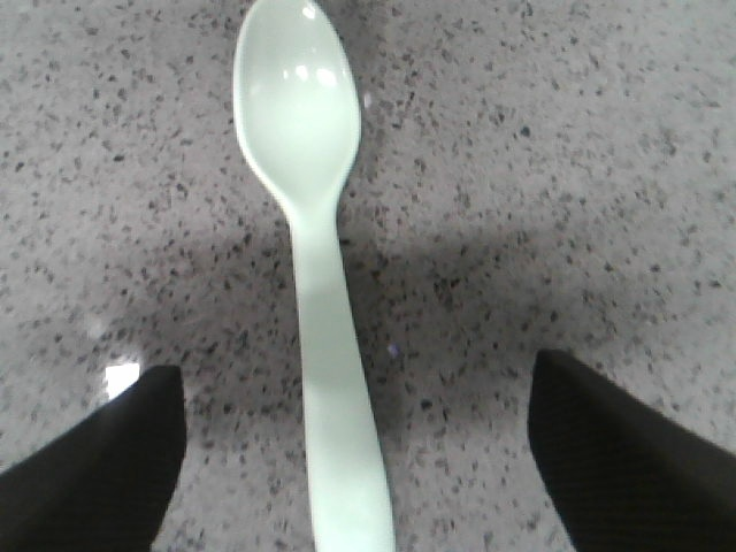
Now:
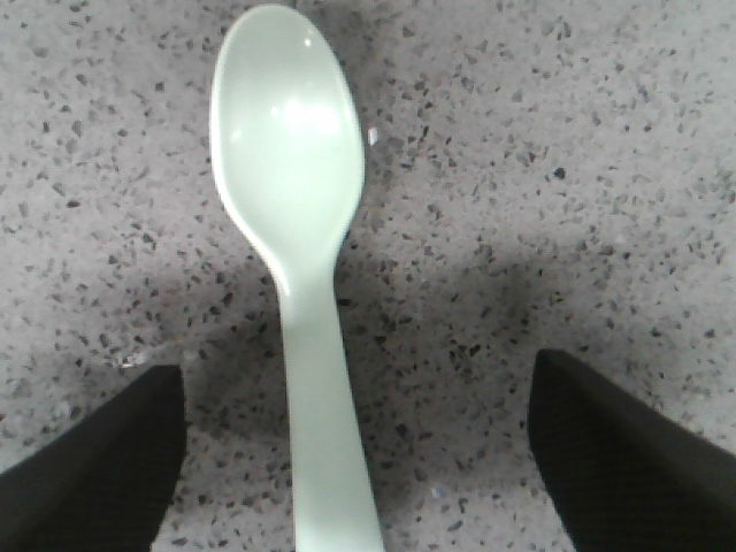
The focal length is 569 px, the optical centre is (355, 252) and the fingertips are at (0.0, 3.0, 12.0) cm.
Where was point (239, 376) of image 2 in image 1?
[257, 304]
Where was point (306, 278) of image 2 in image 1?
[313, 219]
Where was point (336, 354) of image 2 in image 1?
[339, 289]
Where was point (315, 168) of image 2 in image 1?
[320, 125]
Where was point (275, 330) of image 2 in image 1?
[287, 266]
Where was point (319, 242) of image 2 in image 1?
[323, 188]
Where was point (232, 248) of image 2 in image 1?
[251, 196]
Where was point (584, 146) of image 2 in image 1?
[546, 108]
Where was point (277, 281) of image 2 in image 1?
[289, 223]
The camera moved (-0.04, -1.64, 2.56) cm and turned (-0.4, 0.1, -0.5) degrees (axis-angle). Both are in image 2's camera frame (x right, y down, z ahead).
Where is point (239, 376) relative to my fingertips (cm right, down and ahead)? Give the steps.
Match in image 1: (257, 304)
Lens distortion: small
With the camera's turn undone = (257, 304) rotated by (0.4, -0.1, 0.5) degrees = (256, 299)
Parallax in y = 299 - 376 = -77 px
Pixels from centre = 299 - 252 = 47 px
Depth = (focal length · move down - pixels from centre · move ahead) / parallax = (569 · (-1.64) - 47 · 2.56) / (-77) = (-933.16 - 120.32) / (-77) = -1053.48 / (-77) = 13.7 cm
Right of the camera = (x - centre x) · depth / focal length = (239 - 355) · 13.7 / 569 = -2.8 cm
Down from the camera = (y - centre y) · depth / focal length = (376 - 252) · 13.7 / 569 = 3.0 cm
Offset = (right, down, depth) - fingertips = (-2.8, 3.0, 13.7) - (0.0, 3.0, 12.0) = (-2.8, 0.0, 1.7) cm
Would closing now pinch that exact spot? no
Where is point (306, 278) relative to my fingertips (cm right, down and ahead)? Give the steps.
Match in image 1: (313, 219)
Lens distortion: small
With the camera's turn undone = (313, 219) rotated by (0.4, -0.1, 0.5) degrees = (312, 215)
Parallax in y = 215 - 278 = -63 px
Pixels from centre = 215 - 252 = -37 px
Depth = (focal length · move down - pixels from centre · move ahead) / parallax = (569 · (-1.64) - (-37) · 2.56) / (-63) = (-933.16 - (-94.72)) / (-63) = -838.44 / (-63) = 13.3 cm
Right of the camera = (x - centre x) · depth / focal length = (306 - 355) · 13.3 / 569 = -1.1 cm
Down from the camera = (y - centre y) · depth / focal length = (278 - 252) · 13.3 / 569 = 0.6 cm
Offset = (right, down, depth) - fingertips = (-1.1, 0.6, 13.3) - (0.0, 3.0, 12.0) = (-1.1, -2.4, 1.3) cm
Would closing now pinch that exact spot? no
